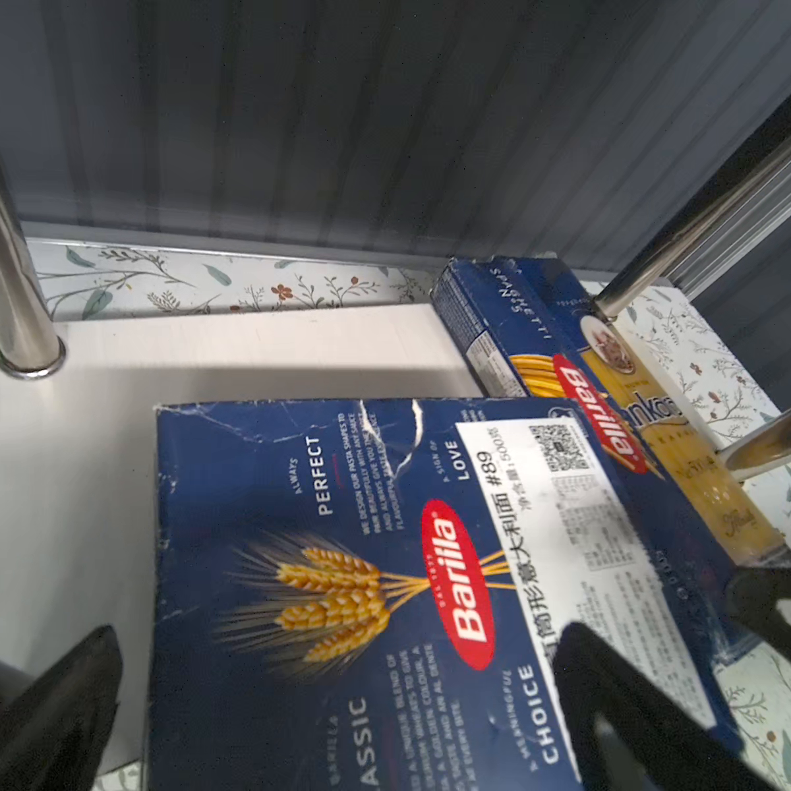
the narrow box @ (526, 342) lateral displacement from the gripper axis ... Right 12.7 centimetres.
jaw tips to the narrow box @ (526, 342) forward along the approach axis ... 21.3 centimetres.
